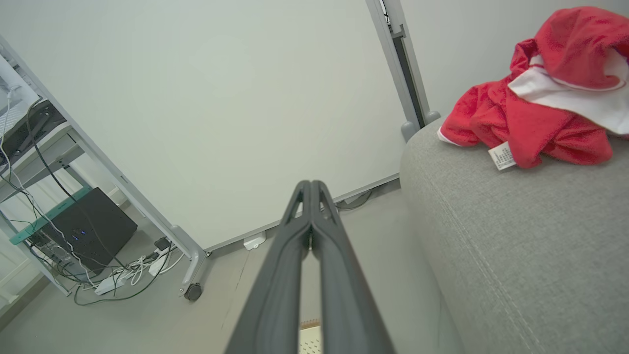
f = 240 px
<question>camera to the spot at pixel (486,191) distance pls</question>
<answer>26.0 centimetres</answer>
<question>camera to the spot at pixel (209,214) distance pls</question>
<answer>94.7 centimetres</answer>
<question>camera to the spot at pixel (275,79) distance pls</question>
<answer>68.6 centimetres</answer>
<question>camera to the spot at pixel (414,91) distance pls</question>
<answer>69.9 centimetres</answer>
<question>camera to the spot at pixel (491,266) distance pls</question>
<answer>21.4 centimetres</answer>
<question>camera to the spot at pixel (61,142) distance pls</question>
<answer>98.0 centimetres</answer>
